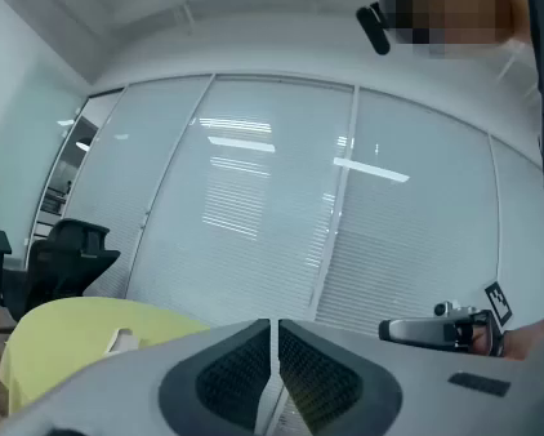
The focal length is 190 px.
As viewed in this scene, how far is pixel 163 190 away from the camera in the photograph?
115.8cm

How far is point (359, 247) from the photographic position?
0.932 meters

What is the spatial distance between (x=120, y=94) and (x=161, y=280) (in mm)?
2013

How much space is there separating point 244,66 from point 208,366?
1861mm

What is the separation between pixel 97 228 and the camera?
789 millimetres

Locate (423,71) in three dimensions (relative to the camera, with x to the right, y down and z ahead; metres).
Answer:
(1.294, -1.269, 1.187)

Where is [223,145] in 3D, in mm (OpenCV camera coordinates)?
(-307, -466, 1181)

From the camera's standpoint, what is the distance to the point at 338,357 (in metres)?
0.063

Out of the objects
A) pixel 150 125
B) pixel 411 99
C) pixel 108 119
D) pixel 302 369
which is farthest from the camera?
pixel 108 119

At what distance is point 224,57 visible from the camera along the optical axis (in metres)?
1.441

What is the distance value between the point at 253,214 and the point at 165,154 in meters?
0.793

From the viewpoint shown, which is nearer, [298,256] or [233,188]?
[298,256]

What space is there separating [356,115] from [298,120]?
0.381 metres

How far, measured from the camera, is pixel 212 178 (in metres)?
1.130

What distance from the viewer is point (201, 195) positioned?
1112 millimetres

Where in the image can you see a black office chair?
(54,265)

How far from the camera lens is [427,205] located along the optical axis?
934 millimetres

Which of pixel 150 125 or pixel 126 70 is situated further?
pixel 126 70
